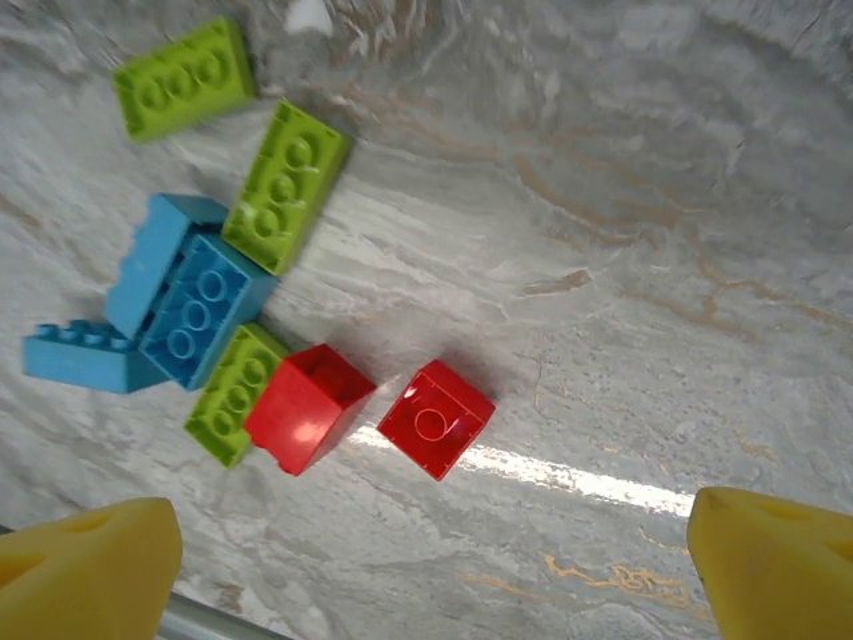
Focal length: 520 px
If the camera pans right, will the blue brick located at (x=217, y=292) drift toward the middle of the frame? Format: JSON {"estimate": "no"}
After a quarter turn clockwise of the image, which of the red lego located at (x=440, y=414) or the blue brick located at (x=217, y=292) lies closer to the right edge? Format: JSON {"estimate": "the blue brick"}
Seen from the camera, which direction should I sweep my arm to get from the red lego located at (x=440, y=414) over to the blue brick located at (x=217, y=292): right or left? Format: JSON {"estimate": "left"}
